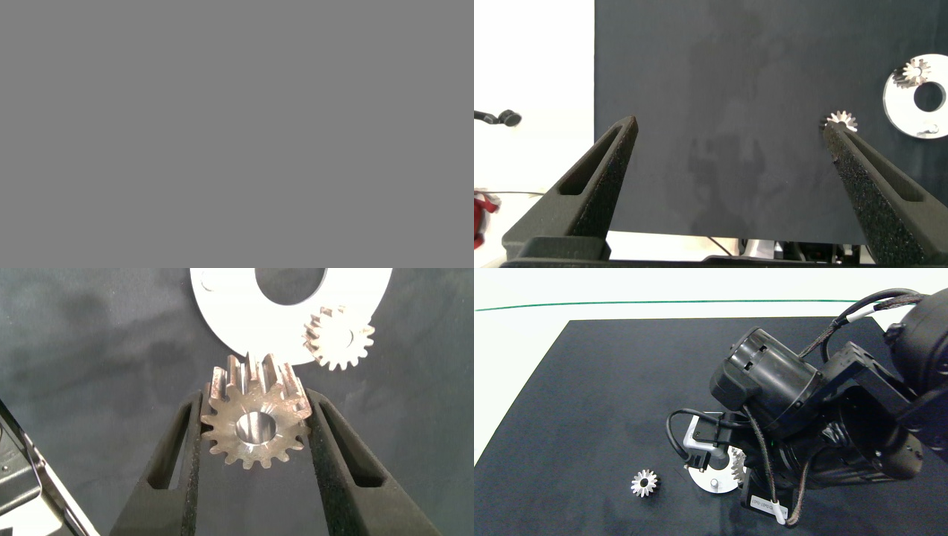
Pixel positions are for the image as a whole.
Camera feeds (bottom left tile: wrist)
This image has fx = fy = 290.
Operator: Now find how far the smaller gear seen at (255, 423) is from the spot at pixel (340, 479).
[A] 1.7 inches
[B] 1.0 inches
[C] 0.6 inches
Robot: A
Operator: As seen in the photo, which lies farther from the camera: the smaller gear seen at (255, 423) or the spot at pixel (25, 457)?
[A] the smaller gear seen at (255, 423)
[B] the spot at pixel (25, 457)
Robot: B
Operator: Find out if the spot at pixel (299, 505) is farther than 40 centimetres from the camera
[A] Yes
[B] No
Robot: B
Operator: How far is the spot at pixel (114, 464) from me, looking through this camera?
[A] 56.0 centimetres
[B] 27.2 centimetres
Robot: B
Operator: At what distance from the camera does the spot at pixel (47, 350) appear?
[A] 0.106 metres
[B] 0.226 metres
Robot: B
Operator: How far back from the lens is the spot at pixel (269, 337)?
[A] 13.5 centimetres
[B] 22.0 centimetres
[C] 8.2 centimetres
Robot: B
